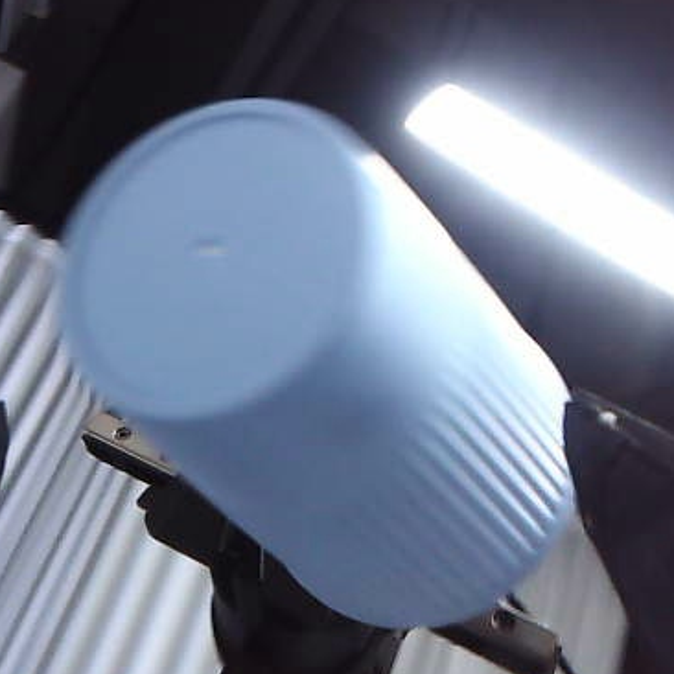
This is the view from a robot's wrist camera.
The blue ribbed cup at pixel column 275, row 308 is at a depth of 15 cm.
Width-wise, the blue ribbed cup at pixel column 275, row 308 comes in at 7 cm.
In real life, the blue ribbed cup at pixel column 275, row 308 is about 12 cm long.
